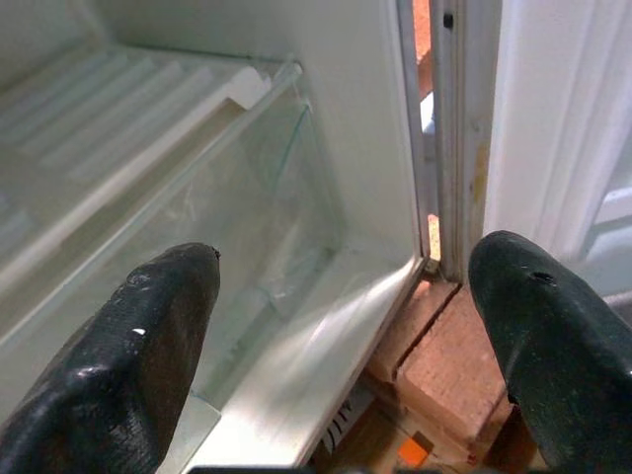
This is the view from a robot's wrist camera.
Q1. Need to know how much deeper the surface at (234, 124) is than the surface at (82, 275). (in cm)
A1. 5.6 centimeters

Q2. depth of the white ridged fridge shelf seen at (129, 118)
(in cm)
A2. 27.7 centimeters

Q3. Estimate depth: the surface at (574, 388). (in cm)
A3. 6.4 centimeters

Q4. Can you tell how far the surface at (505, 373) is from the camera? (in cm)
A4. 8.5 centimeters

